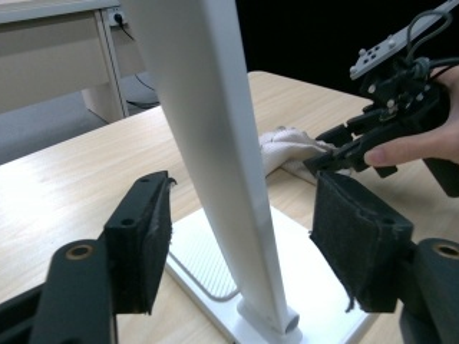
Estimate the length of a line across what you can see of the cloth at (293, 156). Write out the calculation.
Actual size ≈ 5.3 cm
Edge pixels: (291, 172), (298, 130)
Apparent size = √((298 − 291)² + (172 − 130)²) = 43 px
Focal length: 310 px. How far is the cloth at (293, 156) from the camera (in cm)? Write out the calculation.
Distance from the camera = focal length × actual size / apparent size = 310 × 5.3 / 43 = 38.2 cm
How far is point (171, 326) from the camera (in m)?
0.236
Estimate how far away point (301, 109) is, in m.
0.539
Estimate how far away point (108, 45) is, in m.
1.564
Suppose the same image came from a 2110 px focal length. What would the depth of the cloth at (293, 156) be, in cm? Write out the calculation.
Distance from the camera = focal length × actual size / apparent size = 2110 × 5.3 / 43 = 260.1 cm
